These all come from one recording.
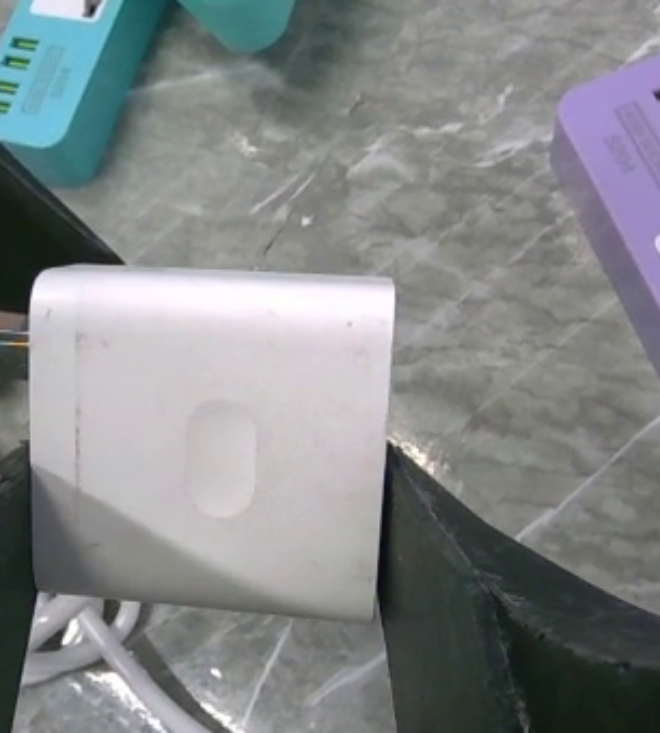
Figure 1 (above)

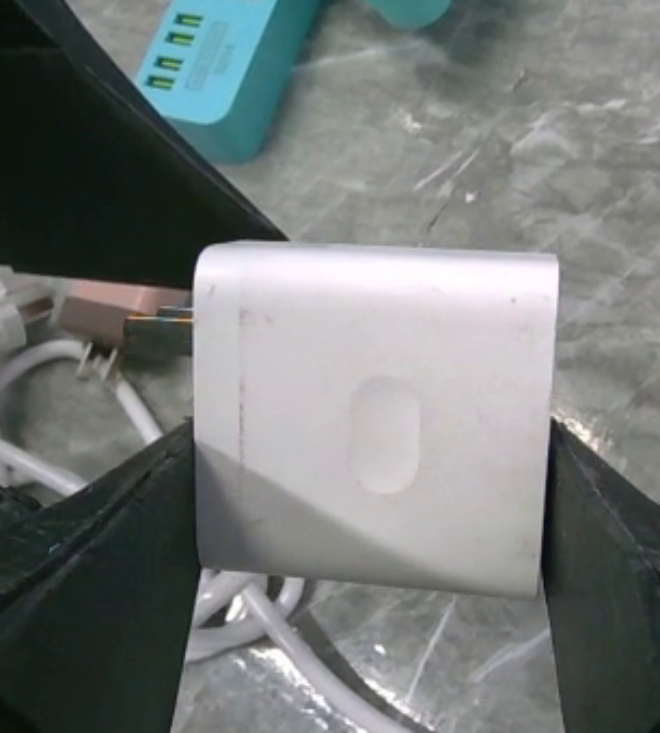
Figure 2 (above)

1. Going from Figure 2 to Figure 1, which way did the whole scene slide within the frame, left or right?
left
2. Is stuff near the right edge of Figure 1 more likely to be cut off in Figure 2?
yes
